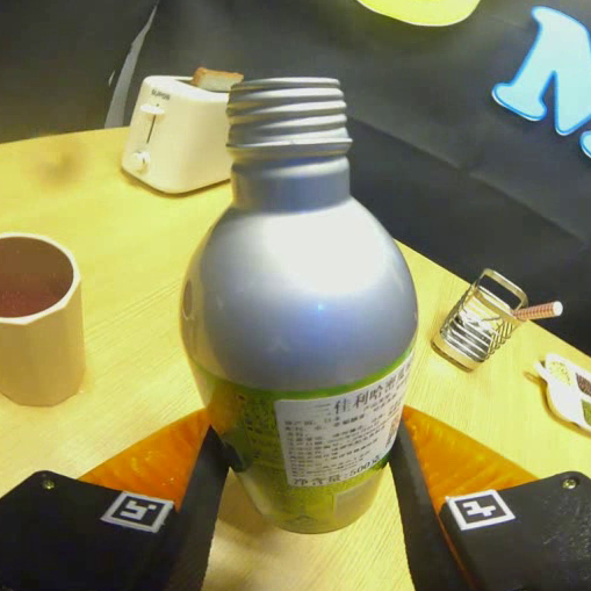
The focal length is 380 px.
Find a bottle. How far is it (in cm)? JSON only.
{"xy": [296, 293], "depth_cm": 7.3}
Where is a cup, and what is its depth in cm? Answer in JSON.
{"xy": [13, 275], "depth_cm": 20.1}
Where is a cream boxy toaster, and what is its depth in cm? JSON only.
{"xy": [178, 159], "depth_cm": 46.2}
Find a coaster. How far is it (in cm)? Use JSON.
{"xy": [575, 388], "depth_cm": 39.3}
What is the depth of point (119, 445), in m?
0.197
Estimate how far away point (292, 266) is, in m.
0.074
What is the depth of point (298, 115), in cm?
7.3
